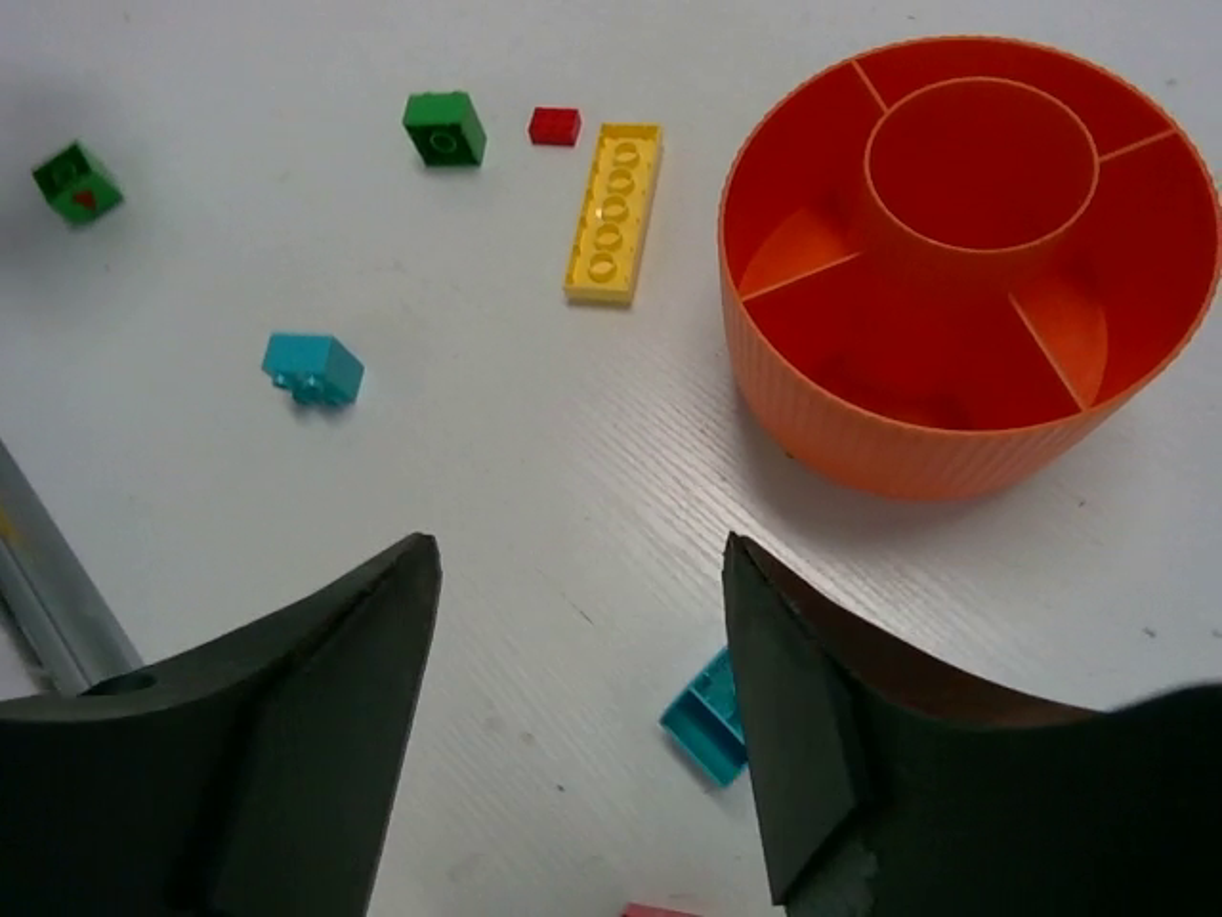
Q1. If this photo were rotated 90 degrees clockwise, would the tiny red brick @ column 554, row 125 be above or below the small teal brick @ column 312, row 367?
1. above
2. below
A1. 2. below

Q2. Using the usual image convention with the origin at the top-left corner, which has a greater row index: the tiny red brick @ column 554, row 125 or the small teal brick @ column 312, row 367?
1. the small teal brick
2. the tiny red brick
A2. 1. the small teal brick

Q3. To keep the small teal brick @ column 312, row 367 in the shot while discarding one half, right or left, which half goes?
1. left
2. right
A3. 2. right

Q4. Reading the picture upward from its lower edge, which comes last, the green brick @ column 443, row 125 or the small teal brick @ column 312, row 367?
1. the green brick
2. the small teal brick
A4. 1. the green brick

